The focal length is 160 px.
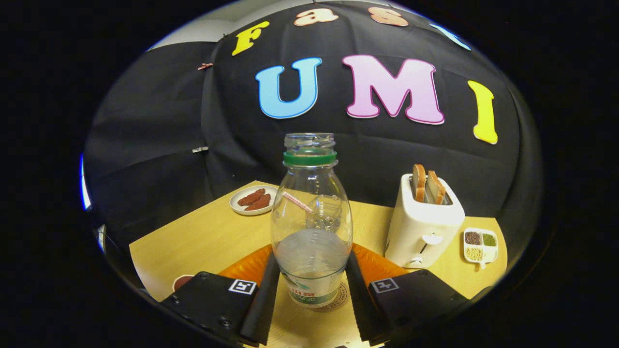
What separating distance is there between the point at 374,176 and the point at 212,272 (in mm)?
599

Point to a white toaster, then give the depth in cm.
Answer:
[422, 224], 19.5 cm

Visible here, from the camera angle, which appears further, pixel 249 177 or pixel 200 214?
pixel 249 177

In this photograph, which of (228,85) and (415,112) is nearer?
(415,112)

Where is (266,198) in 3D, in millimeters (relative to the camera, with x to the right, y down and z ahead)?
(-171, 77, 556)

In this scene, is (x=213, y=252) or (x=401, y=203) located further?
(x=213, y=252)

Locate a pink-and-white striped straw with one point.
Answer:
(296, 201)

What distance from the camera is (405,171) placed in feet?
1.596

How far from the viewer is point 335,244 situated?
9.2 cm

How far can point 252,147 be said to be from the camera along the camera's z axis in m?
0.760

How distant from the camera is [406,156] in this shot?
46.5 centimetres

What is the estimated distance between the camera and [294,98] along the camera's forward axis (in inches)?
21.72

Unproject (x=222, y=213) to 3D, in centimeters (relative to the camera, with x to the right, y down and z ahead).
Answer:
(-32.8, 13.9, 49.8)

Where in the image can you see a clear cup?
(323,218)

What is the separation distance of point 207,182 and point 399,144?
1.155 m

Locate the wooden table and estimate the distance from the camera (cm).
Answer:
(203, 237), 36.1 cm

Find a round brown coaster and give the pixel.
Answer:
[341, 299]

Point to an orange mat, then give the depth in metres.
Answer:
(379,264), 0.092 metres

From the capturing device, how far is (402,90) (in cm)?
38.0

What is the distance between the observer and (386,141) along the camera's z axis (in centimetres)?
47.7

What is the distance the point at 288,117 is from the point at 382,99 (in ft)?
1.221

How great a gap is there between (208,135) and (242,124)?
13.60 inches

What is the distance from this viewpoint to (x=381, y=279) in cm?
7.3
